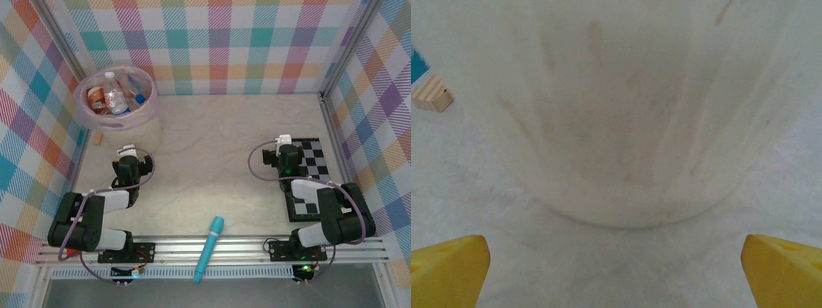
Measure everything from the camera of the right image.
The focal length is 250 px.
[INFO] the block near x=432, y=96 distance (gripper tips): 238 mm.
